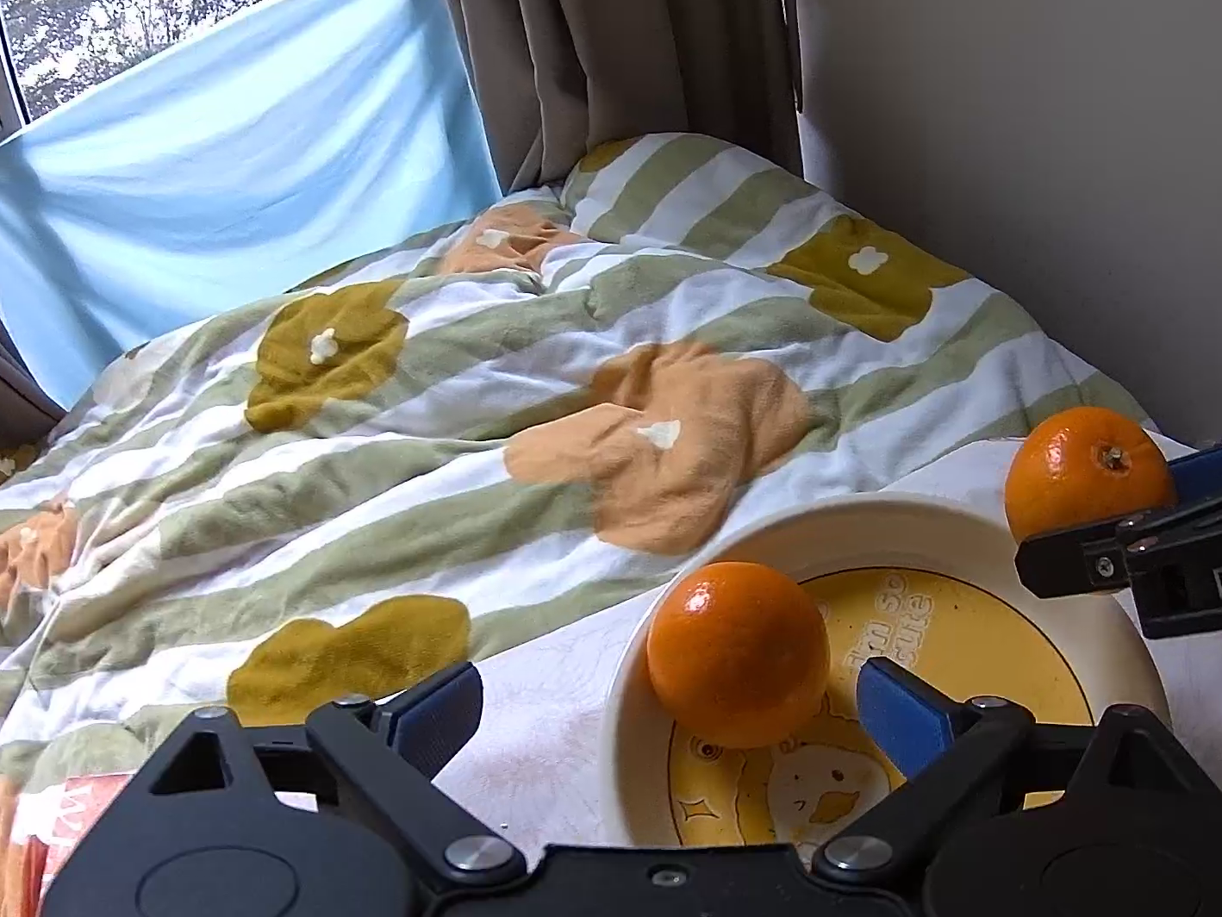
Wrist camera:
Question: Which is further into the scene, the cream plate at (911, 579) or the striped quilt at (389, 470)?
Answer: The more distant is the striped quilt.

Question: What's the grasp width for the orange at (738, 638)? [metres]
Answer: Something like 0.060 m.

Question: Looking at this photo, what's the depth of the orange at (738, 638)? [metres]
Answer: Around 0.193 m.

